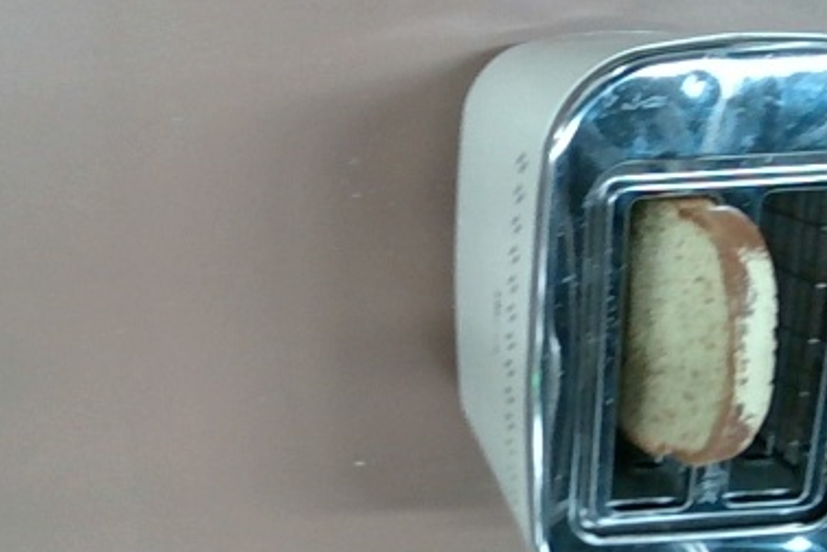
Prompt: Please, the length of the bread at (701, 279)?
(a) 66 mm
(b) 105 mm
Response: (b) 105 mm

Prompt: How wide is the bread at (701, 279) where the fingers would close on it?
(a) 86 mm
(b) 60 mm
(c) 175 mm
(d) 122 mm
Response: (b) 60 mm

